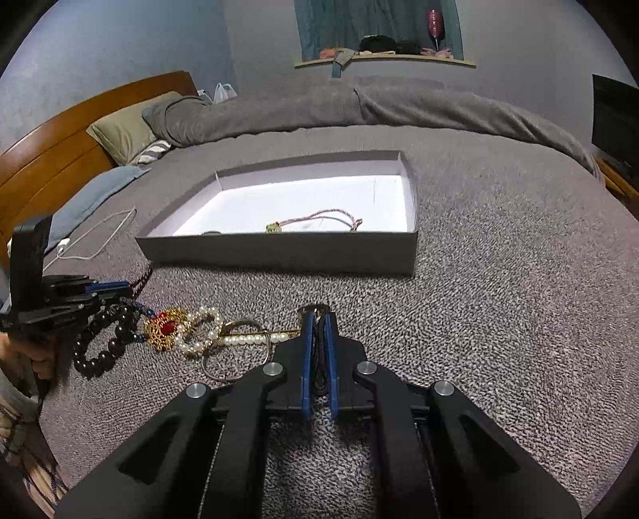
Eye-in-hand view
The camera is separated from the rumpled grey duvet seen at (x=397, y=111) by 22.2 inches.
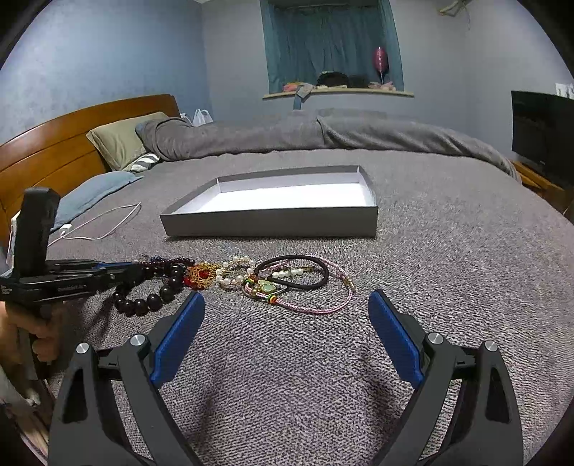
The camera is separated from the surface at (x=363, y=175) by 13.6 inches.
